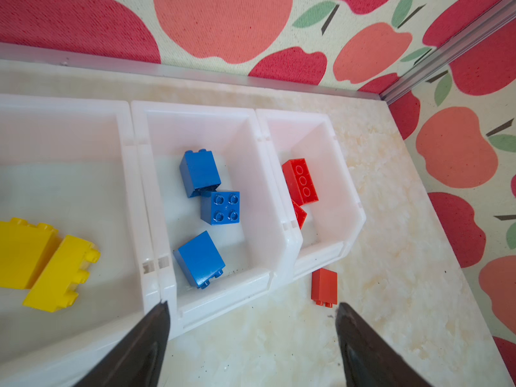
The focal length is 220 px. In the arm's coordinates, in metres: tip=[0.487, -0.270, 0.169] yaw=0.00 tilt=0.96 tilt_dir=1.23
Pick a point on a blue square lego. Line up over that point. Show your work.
Blue square lego: pixel (197, 257)
Spot straight below the gripper: (194, 303)
Offset right in the picture ≈ 0.001 m
Offset up in the picture ≈ 0.037 m
Picture right, in the arm's axes = (cos(yaw), sin(yaw)) = (cos(0.00), sin(0.00)) = (1.000, 0.000)
Picture up, in the arm's axes = (-sin(yaw), cos(yaw)) = (0.000, 1.000)
Move = offset right × picture right + offset up × picture up = 0.001 × (1.000, 0.000) + 0.037 × (0.000, 1.000) = (0.001, 0.037) m
Goal = tip + move = (0.487, -0.270) + (0.001, 0.037) = (0.488, -0.233) m
Distance to move = √(0.001² + 0.037²) = 0.037 m
Lined up to begin with (within 0.02 m)? 0.037 ≥ 0.02, so no
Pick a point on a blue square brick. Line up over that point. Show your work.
Blue square brick: pixel (219, 202)
Spot straight below the gripper: (194, 303)
Offset right in the picture ≈ 0.015 m
Offset up in the picture ≈ 0.087 m
Picture right, in the arm's axes = (cos(yaw), sin(yaw)) = (cos(0.00), sin(0.00)) = (1.000, 0.000)
Picture up, in the arm's axes = (-sin(yaw), cos(yaw)) = (0.000, 1.000)
Move = offset right × picture right + offset up × picture up = 0.015 × (1.000, 0.000) + 0.087 × (0.000, 1.000) = (0.015, 0.087) m
Goal = tip + move = (0.487, -0.270) + (0.015, 0.087) = (0.502, -0.183) m
Distance to move = √(0.015² + 0.087²) = 0.088 m
Lined up to begin with (within 0.02 m)? 0.088 ≥ 0.02, so no
